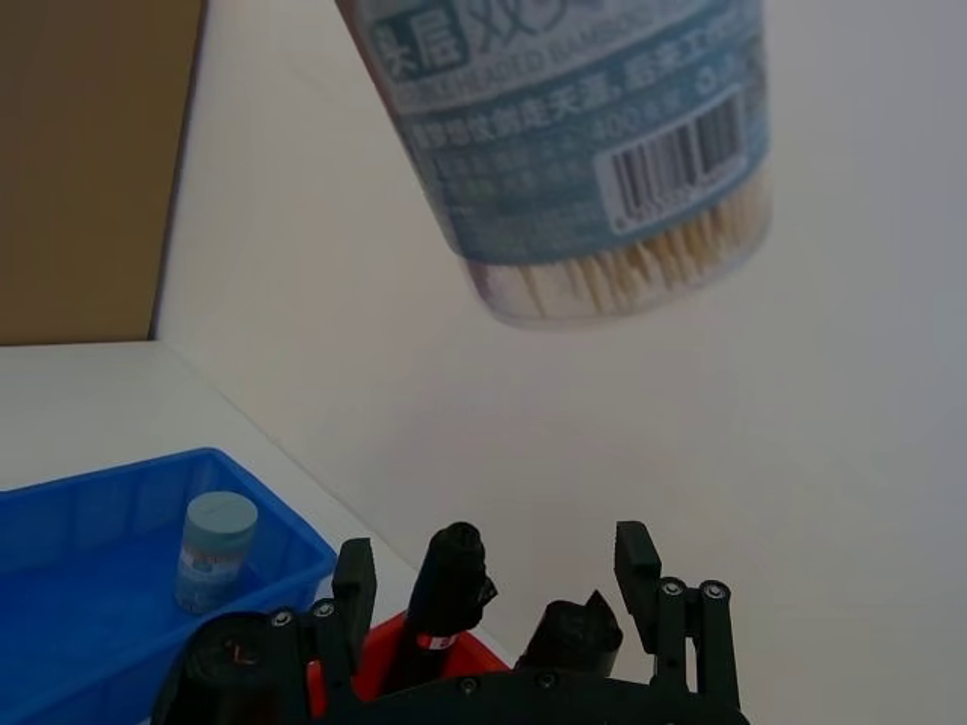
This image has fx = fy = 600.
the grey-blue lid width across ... 48 mm
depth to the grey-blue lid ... 430 mm
